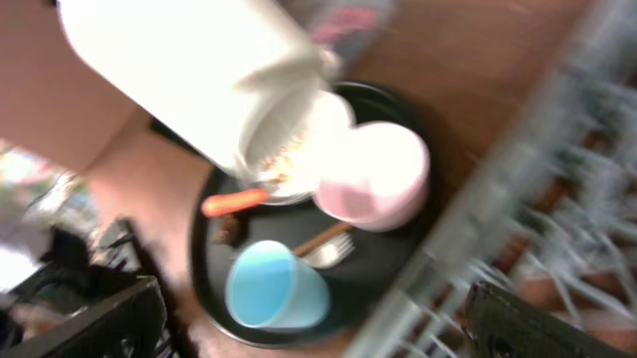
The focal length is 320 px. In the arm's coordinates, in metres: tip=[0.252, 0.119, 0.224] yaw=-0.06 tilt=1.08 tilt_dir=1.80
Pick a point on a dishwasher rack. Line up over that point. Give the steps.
Dishwasher rack: at (533, 233)
Spot straight below the gripper: (449, 356)
Error right in the picture ≈ 0.088 m
Error up in the picture ≈ 0.086 m
Picture right, in the arm's axes = (cos(yaw), sin(yaw)) = (cos(-0.06), sin(-0.06)) = (0.998, -0.060)
Picture up, in the arm's axes = (-sin(yaw), cos(yaw)) = (0.060, 0.998)
Move = error right × picture right + error up × picture up = 0.088 × (0.998, -0.060) + 0.086 × (0.060, 0.998) = (0.093, 0.081) m
Target = tip + move = (0.252, 0.119) + (0.093, 0.081) = (0.345, 0.200) m
Length of the move = √(0.093² + 0.081²) = 0.123 m
Lined up to begin with (within 0.02 m)? 0.123 ≥ 0.02, so no
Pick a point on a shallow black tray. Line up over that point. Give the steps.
Shallow black tray: at (359, 279)
Spot straight below the gripper: (449, 356)
Error right in the picture ≈ -0.075 m
Error up in the picture ≈ 0.074 m
Picture right, in the arm's axes = (cos(yaw), sin(yaw)) = (cos(-0.06), sin(-0.06)) = (0.998, -0.060)
Picture up, in the arm's axes = (-sin(yaw), cos(yaw)) = (0.060, 0.998)
Move = error right × picture right + error up × picture up = -0.075 × (0.998, -0.060) + 0.074 × (0.060, 0.998) = (-0.070, 0.078) m
Target = tip + move = (0.252, 0.119) + (-0.070, 0.078) = (0.182, 0.197) m
Length of the move = √((-0.070)² + 0.078²) = 0.105 m
Lined up to begin with (within 0.02 m)? 0.105 ≥ 0.02, so no
